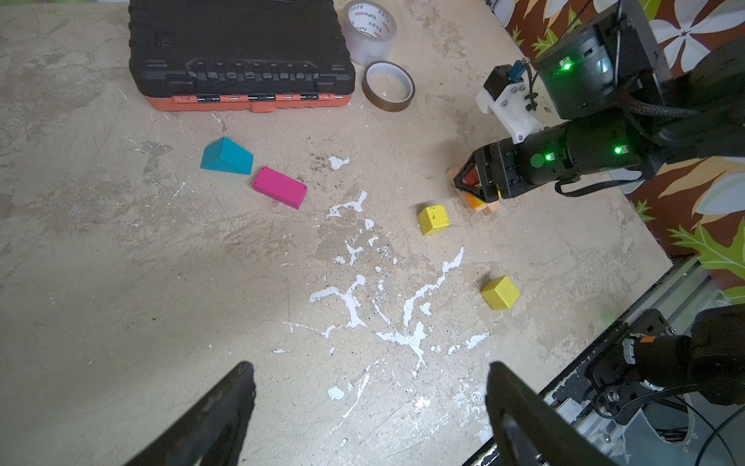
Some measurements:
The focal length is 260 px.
- After a horizontal flip of the picture, would the pink block at (x=278, y=186) sit further to the left or right than the cube at (x=500, y=293)?
[a] right
[b] left
- [a]
- Would the cube at (x=500, y=293) have a smaller row number than the pink block at (x=278, y=186) in an image array where row 0 is the top?
[a] no
[b] yes
- [a]
- Coming at the pink block at (x=278, y=186) from the side opposite the gripper: is that from the left or right in the image?
[a] left
[b] right
- [a]
- If this photo were placed immediately to the left of another photo, would the cube at (x=500, y=293) be closer to the join than to this photo's outer edge?
[a] no
[b] yes
- [b]
